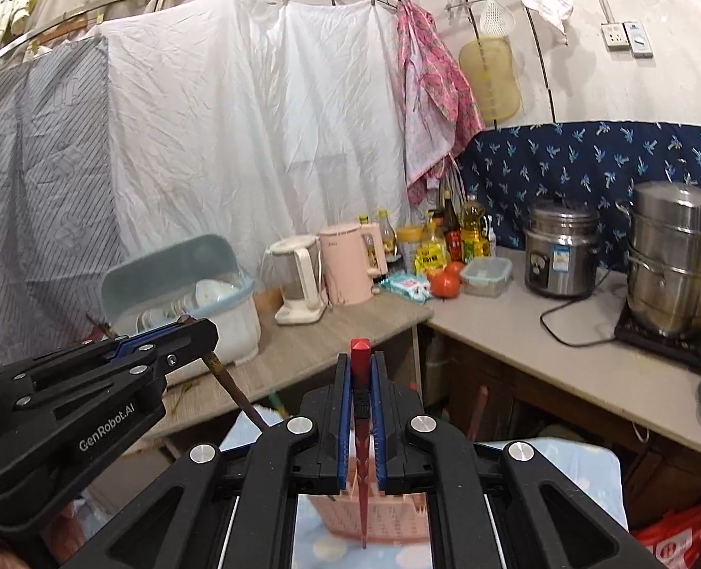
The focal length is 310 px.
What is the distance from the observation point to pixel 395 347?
1004 millimetres

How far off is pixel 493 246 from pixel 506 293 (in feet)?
0.98

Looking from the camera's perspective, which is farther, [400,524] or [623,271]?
[623,271]

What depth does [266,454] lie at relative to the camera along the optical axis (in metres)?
0.06

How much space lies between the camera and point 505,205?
1178mm

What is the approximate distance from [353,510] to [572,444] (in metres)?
0.37

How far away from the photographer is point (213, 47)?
67.7 centimetres

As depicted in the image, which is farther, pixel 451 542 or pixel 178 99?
pixel 178 99

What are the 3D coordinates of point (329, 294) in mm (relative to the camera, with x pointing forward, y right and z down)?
(975, -64, 30)

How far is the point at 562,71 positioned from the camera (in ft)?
2.48

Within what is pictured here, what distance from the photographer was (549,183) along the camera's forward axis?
933mm

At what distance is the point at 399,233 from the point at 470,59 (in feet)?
2.91

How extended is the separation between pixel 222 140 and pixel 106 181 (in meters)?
0.37

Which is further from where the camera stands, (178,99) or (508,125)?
(508,125)

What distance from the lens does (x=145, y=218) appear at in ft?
2.48

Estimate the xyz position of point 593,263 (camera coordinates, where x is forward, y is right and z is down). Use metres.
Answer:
(0.711, 0.699, -0.062)

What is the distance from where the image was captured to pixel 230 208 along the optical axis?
875 mm

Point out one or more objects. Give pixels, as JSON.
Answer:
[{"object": "red chopstick", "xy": [362, 463]}]
